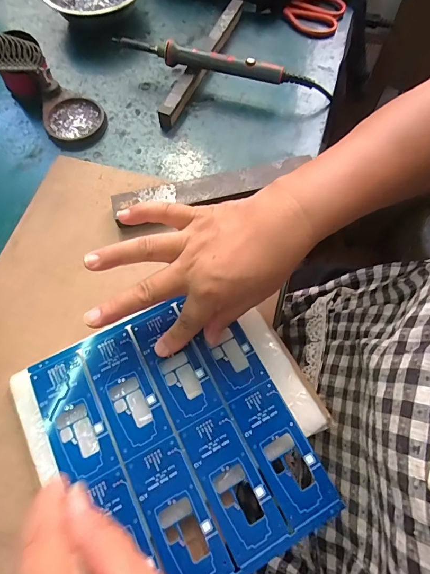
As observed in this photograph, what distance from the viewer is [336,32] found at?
1.457 feet

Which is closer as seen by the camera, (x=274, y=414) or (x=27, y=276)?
(x=274, y=414)

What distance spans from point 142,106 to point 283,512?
0.422 meters

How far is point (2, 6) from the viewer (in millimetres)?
483

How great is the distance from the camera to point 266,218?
0.241 m

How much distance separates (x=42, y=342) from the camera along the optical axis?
31.9 cm

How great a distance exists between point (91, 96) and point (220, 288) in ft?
1.064

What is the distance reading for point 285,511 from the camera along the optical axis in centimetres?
24.9

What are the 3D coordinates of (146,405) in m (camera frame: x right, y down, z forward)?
(-0.050, 0.088, 0.277)

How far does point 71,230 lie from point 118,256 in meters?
0.130

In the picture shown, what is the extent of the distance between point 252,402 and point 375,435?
88 mm

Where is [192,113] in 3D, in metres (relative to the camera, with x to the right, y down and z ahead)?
(-0.026, -0.202, 0.412)

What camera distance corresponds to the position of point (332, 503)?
25.0 centimetres

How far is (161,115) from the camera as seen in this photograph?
0.396 metres

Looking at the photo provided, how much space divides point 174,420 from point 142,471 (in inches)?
1.54

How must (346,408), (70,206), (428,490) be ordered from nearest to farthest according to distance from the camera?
1. (428,490)
2. (346,408)
3. (70,206)

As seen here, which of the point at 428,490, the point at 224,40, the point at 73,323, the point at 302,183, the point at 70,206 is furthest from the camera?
the point at 224,40

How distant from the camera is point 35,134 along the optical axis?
15.73 inches

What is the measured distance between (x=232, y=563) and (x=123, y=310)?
0.584 feet

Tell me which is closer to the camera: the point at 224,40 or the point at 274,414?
the point at 274,414

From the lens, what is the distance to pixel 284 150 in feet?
1.299

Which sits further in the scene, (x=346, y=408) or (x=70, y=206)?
(x=70, y=206)

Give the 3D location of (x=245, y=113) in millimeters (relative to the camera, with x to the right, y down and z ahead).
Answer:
(37, -207, 422)
